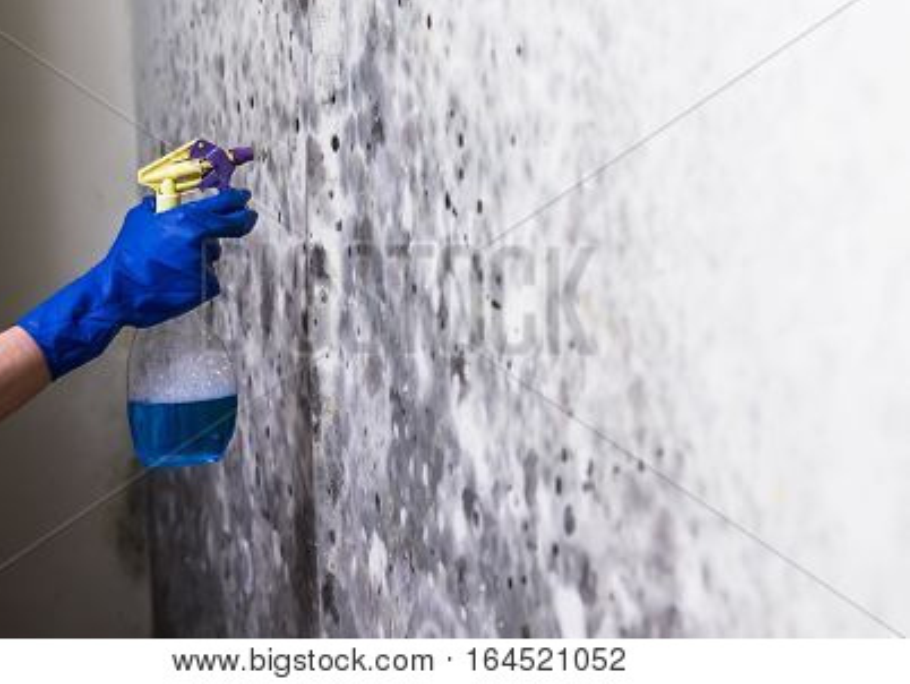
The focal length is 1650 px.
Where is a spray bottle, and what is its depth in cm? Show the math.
Position in the image: (186, 340)
Edge pixels: (177, 465), (193, 141)
Size in the image = √((193 - 177)² + (465 - 141)²) = 324 px
Actual size ≈ 26.7 cm
Distance from the camera = focal length · actual size / size in the image = 1650 · 26.7 / 324 = 136.0 cm
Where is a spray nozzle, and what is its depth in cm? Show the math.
Position in the image: (191, 171)
Edge pixels: (143, 184), (252, 150)
Size in the image = √((252 - 143)² + (184 - 150)²) = 114 px
Actual size ≈ 8.6 cm
Distance from the camera = focal length · actual size / size in the image = 1650 · 8.6 / 114 = 124.5 cm
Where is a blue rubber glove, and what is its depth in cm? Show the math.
Position in the image: (139, 277)
Edge pixels: (41, 349), (250, 195)
Size in the image = √((250 - 41)² + (349 - 195)²) = 260 px
Actual size ≈ 19.9 cm
Distance from the camera = focal length · actual size / size in the image = 1650 · 19.9 / 260 = 126.3 cm
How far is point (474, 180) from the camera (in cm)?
118.9
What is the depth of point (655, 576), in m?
1.041
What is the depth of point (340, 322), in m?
1.412
